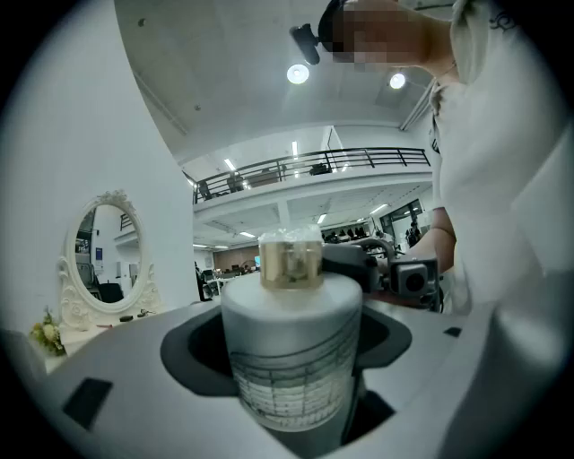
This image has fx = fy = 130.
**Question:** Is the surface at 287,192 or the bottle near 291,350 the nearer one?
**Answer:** The bottle near 291,350

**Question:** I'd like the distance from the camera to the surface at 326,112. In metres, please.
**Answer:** 3.299 metres

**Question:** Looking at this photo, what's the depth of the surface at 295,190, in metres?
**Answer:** 3.255 metres

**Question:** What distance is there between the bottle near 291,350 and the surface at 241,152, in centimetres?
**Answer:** 546.0 centimetres

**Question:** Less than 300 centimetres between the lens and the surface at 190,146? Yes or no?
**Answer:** No

